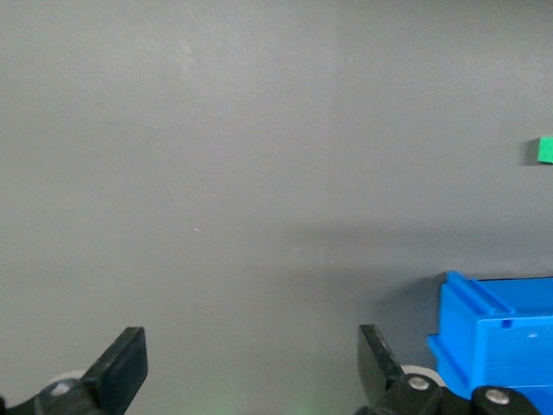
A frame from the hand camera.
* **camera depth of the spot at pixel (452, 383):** 53.6 cm
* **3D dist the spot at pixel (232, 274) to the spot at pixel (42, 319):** 33.5 cm
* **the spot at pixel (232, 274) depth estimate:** 58.5 cm
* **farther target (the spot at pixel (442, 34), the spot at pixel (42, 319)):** The spot at pixel (42, 319)
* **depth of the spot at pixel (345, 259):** 57.7 cm
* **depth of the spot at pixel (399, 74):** 52.0 cm
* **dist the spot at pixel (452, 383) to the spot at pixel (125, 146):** 60.4 cm
